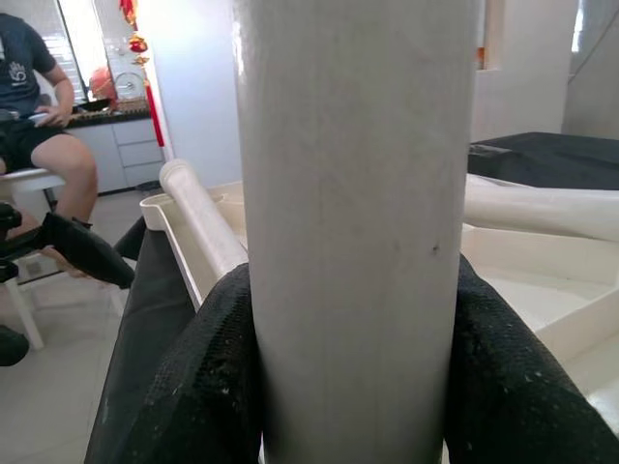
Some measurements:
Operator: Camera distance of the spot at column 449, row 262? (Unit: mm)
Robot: 60
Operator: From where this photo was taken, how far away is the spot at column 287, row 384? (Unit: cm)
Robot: 6.3
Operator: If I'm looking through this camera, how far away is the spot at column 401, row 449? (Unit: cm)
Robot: 6.4
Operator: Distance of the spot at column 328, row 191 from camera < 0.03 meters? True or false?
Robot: False
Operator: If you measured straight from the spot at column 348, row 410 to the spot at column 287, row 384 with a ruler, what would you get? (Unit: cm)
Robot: 1.0
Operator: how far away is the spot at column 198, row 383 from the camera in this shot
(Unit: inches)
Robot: 2.2
